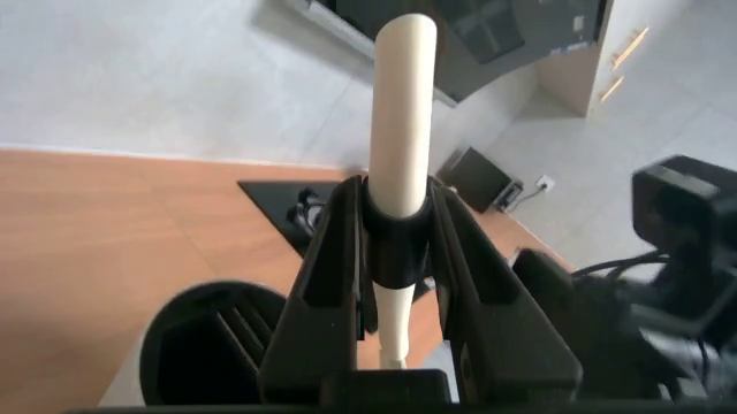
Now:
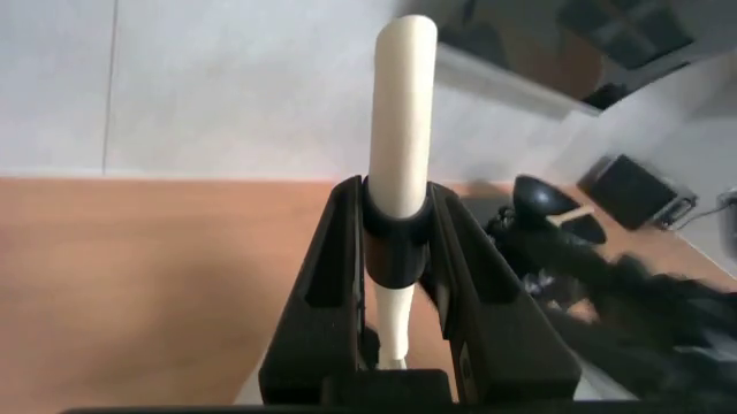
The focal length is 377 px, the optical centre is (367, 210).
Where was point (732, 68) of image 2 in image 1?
[539, 80]
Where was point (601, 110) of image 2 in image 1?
[457, 103]
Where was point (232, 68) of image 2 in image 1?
out of view
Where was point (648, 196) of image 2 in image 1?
[492, 182]
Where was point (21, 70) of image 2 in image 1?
out of view
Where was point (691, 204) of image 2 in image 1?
[519, 188]
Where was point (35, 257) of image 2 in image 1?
out of view
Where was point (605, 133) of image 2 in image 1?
[456, 127]
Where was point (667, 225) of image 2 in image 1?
[503, 208]
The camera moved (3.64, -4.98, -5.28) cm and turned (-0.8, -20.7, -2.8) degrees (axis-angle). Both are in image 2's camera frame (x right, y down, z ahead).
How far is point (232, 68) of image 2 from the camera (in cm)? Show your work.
Same point in image 1: out of view, so can't triangulate
Depth ≈ 61.7 cm
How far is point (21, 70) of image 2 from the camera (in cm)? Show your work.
Same point in image 1: out of view, so can't triangulate
Depth ≈ 48.1 cm
